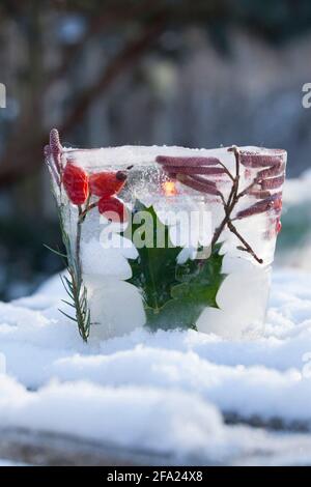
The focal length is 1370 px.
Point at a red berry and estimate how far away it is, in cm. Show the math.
Position in the image: (76, 183)
Edge pixels: (69, 163), (81, 203)
Apparent span = sqrt((81 - 69)^2 + (203 - 163)^2) = 42 px
Physical span: about 2.3 cm
Depth = focal length * physical span / apparent span = 1370 * 2.3 / 42 = 75.0 cm
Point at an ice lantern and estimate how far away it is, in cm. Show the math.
Position in the image: (167, 235)
Edge pixels: (61, 229), (275, 241)
Apparent span = sqrt((275 - 61)^2 + (241 - 229)^2) = 214 px
Physical span: about 11.9 cm
Depth = focal length * physical span / apparent span = 1370 * 11.9 / 214 = 76.2 cm
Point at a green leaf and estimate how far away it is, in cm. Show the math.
Position in the image: (171, 277)
Edge pixels: (133, 210), (195, 328)
Apparent span = sqrt((195 - 133)^2 + (328 - 210)^2) = 133 px
Physical span: about 7.3 cm
Depth = focal length * physical span / apparent span = 1370 * 7.3 / 133 = 75.2 cm
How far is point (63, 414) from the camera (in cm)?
65.0
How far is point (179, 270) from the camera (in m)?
0.753
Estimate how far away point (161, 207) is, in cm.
75.8
